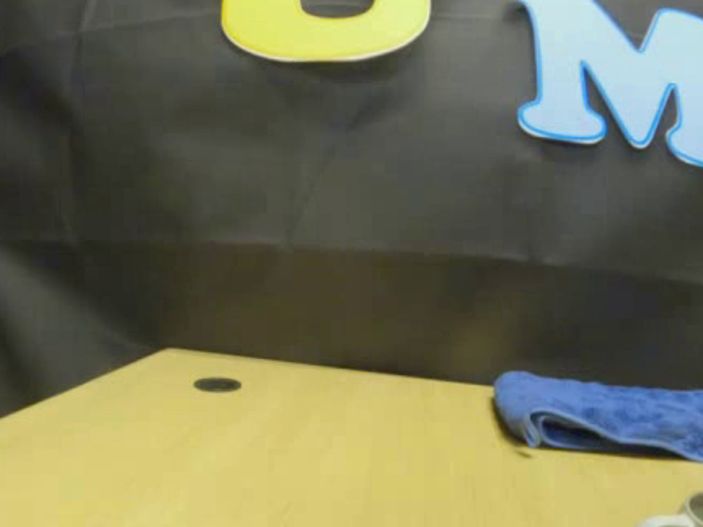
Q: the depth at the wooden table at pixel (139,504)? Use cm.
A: 29.9 centimeters.
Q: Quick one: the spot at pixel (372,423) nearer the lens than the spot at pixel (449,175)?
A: Yes.
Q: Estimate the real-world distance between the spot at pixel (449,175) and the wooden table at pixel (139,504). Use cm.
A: 58.4 centimeters.
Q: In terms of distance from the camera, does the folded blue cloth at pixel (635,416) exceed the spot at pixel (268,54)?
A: No.
